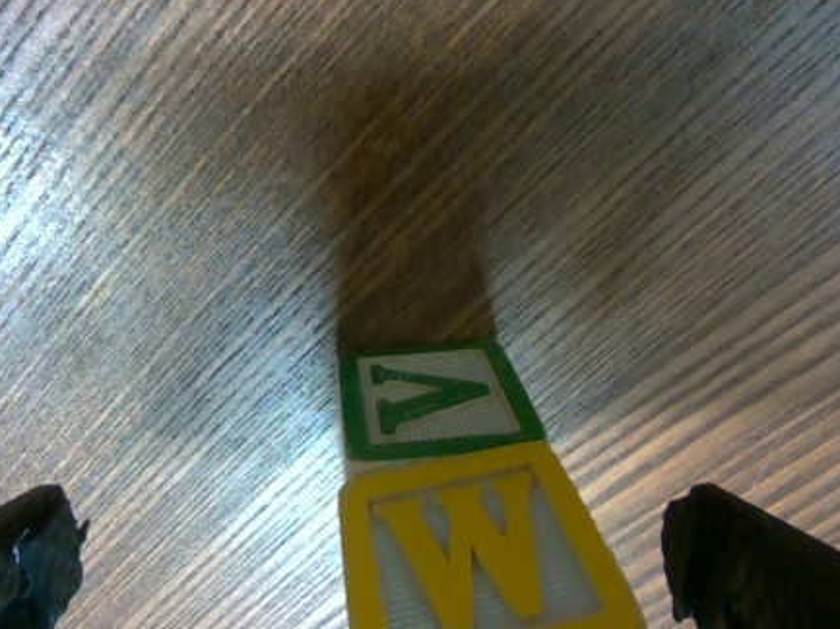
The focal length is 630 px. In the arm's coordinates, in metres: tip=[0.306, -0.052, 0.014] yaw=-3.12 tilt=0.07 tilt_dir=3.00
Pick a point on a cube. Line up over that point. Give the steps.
Cube: at (482, 563)
Where the gripper would land: (366, 407)
Offset right in the picture ≈ 0.011 m
Offset up in the picture ≈ 0.014 m (measured parallel to the ground, though from here the point appears below the landing spot)
Picture right, in the arm's axes = (cos(yaw), sin(yaw)) = (cos(-3.12), sin(-3.12)) = (-1.000, -0.022)
Picture up, in the arm's axes = (-sin(yaw), cos(yaw)) = (0.022, -1.000)
Move = offset right × picture right + offset up × picture up = 0.011 × (-1.000, -0.022) + 0.014 × (0.022, -1.000) = (-0.011, -0.014) m
Target = tip + move = (0.306, -0.052) + (-0.011, -0.014) = (0.295, -0.066) m
Length of the move = √((-0.011)² + (-0.014)²) = 0.018 m
Lined up before moving (within 0.02 m)? 0.018 < 0.02, so yes
